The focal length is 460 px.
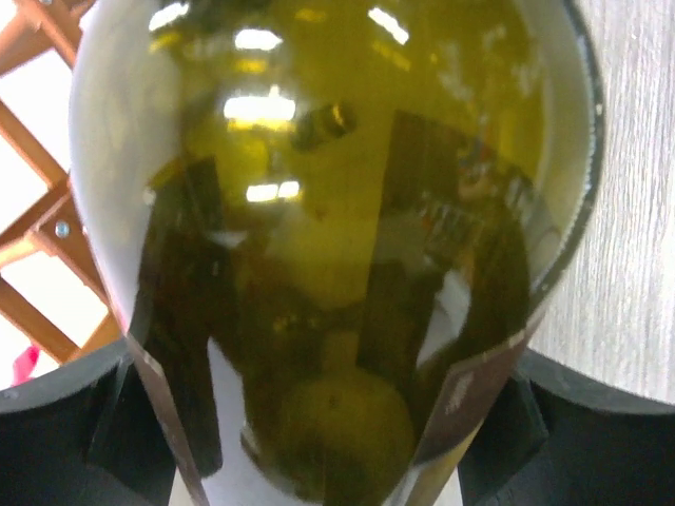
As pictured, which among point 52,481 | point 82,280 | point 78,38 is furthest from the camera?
point 78,38

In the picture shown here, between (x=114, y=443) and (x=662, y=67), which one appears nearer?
(x=114, y=443)

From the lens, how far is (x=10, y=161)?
22.90 inches

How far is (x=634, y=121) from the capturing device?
0.301 metres

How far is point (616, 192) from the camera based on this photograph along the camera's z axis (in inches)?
11.97

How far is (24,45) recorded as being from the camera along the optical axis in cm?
31.8

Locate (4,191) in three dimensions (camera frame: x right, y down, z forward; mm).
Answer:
(-437, -81, 579)

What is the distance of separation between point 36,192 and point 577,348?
668 millimetres

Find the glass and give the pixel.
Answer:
(330, 190)

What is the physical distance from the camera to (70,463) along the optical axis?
69 millimetres

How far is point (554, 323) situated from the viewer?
0.321 metres

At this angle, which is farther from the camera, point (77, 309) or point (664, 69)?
point (77, 309)

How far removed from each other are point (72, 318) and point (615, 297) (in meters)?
0.534

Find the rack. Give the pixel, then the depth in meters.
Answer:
[14,242], 0.265 meters

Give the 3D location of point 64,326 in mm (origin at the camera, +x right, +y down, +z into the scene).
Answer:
(-316, 85, 515)

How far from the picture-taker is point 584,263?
0.312 meters

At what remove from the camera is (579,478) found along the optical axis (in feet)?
0.207

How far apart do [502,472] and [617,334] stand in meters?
0.260

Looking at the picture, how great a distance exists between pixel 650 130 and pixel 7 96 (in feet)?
2.296
